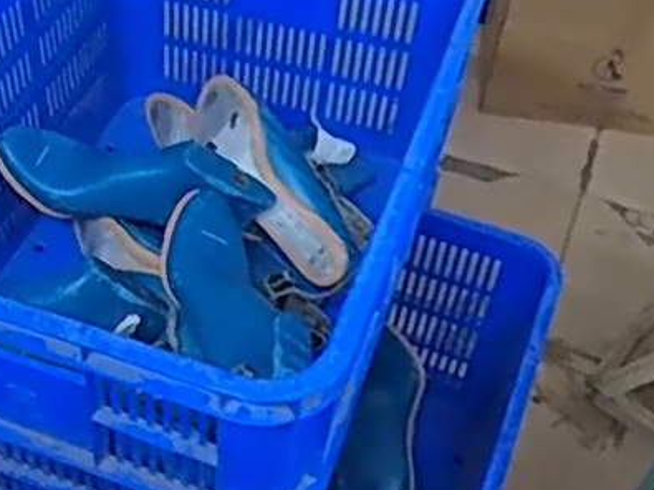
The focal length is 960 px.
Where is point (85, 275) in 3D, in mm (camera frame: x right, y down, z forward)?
(-209, 27, 813)

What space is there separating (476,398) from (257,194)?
466 mm

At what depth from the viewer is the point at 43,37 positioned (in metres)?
0.958

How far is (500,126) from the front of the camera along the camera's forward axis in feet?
7.442

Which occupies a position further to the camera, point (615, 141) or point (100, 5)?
point (615, 141)

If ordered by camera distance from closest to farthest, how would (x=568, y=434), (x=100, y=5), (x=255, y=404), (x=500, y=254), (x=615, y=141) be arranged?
(x=255, y=404) → (x=100, y=5) → (x=500, y=254) → (x=568, y=434) → (x=615, y=141)

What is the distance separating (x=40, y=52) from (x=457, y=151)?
4.515 feet

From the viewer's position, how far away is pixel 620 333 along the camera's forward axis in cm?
190.0

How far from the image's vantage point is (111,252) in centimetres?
96.1

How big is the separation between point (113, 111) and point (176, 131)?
11.0 cm

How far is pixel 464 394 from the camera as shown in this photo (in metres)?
1.238

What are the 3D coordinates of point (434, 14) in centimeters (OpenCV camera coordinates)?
(11.0, -24.5, 104.6)

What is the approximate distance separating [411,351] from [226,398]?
25.80 inches

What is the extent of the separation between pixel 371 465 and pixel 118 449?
20.31 inches

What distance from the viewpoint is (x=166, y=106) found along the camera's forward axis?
1104 mm

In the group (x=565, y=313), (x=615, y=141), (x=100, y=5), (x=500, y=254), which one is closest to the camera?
(x=100, y=5)

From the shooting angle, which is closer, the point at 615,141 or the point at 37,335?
the point at 37,335

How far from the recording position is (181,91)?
117.5cm

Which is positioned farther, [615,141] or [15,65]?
[615,141]

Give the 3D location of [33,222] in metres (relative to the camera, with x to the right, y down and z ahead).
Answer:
(-0.327, -0.024, 1.038)

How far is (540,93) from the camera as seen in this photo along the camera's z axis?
7.300ft

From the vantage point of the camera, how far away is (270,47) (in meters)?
1.119

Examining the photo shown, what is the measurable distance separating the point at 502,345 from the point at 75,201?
57.6cm
